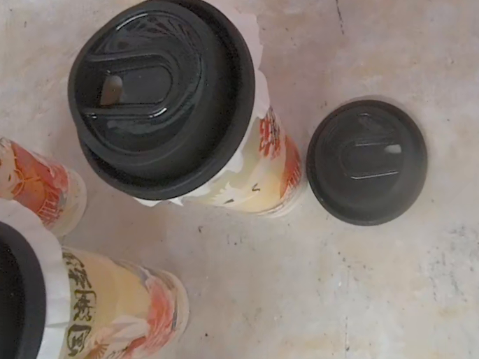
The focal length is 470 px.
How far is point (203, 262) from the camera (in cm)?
38.1
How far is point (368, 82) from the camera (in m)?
0.377
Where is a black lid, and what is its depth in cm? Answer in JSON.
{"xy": [161, 90], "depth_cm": 20.8}
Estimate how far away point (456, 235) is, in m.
0.333
